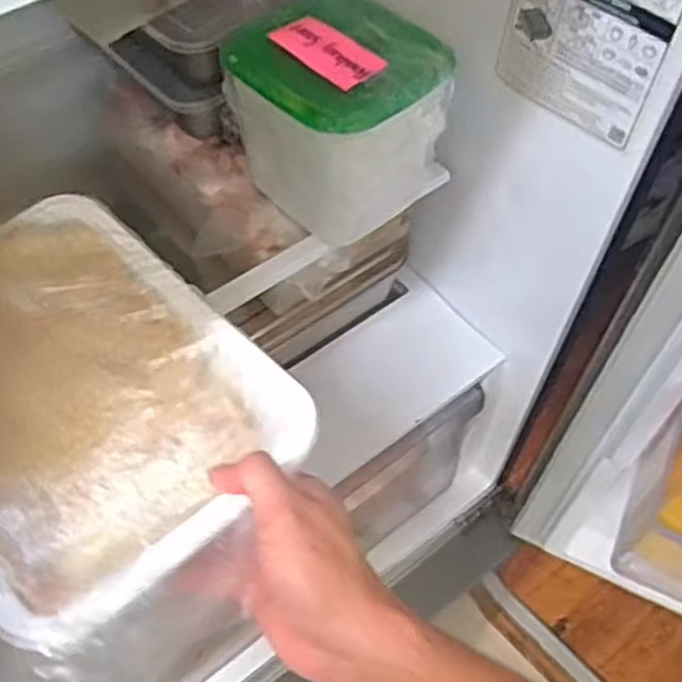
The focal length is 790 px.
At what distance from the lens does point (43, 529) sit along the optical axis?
393 mm

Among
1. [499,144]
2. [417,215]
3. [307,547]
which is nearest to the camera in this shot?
[307,547]

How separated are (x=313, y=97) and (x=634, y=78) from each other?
186 millimetres

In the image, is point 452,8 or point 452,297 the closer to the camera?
point 452,8

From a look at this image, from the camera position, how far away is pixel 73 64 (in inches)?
28.79

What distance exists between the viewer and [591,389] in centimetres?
63.8

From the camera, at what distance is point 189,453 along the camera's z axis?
430 mm

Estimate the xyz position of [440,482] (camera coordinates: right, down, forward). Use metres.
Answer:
(0.105, 0.150, 0.843)

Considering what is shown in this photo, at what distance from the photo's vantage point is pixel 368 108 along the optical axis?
0.481m

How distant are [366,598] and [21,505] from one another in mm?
183

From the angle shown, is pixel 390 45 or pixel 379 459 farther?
pixel 379 459

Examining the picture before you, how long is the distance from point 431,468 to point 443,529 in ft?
0.266

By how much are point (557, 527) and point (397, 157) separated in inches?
17.06

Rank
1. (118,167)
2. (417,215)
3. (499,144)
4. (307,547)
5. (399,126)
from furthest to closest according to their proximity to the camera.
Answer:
(118,167)
(417,215)
(499,144)
(399,126)
(307,547)

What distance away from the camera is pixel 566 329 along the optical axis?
0.640m

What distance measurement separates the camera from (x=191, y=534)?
1.246 ft

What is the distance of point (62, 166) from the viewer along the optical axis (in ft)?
2.442

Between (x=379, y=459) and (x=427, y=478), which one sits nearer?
(x=379, y=459)

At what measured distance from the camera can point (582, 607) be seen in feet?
4.407

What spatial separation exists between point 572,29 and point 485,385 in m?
0.334

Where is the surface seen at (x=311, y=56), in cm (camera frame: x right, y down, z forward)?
(-1.9, -17.8, 50.3)

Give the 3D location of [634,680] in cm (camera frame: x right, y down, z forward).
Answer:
(47.2, 54.7, 128.4)

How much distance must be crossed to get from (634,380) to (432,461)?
0.283 m
